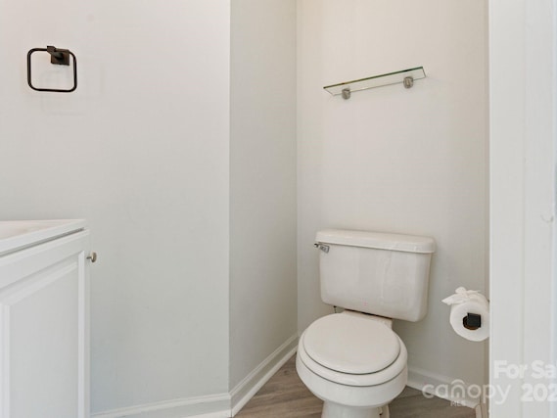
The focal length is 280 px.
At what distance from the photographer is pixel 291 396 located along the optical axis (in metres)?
1.38

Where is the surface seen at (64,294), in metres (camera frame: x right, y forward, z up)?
(-0.56, 0.74, -0.22)

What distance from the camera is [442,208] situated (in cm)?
136

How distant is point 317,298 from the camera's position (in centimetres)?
173

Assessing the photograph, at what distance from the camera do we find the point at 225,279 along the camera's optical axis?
1.26 m

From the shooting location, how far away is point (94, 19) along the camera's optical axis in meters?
1.11

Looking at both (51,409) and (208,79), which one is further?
(208,79)

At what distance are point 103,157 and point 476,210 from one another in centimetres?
164

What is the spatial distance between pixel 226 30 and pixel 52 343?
1.27 m

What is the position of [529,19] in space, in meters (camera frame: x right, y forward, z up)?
(0.31, 0.34, 0.23)

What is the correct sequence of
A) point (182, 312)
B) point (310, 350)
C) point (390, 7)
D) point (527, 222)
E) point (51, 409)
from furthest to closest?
point (390, 7) > point (182, 312) > point (310, 350) > point (51, 409) > point (527, 222)

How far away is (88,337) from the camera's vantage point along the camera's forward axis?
2.91 ft

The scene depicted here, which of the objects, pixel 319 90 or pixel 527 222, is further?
pixel 319 90

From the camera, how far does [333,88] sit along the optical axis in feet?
5.29

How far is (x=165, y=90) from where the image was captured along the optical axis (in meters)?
1.19

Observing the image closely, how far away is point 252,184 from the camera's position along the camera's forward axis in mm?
1401

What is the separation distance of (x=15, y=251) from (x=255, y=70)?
4.02 feet

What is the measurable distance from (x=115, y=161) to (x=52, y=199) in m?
0.27

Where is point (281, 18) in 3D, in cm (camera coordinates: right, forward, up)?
(2, 162, 110)

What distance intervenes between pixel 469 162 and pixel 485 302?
92 centimetres

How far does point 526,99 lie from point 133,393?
1518 mm

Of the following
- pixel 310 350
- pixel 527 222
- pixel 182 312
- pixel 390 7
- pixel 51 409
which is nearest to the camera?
pixel 527 222
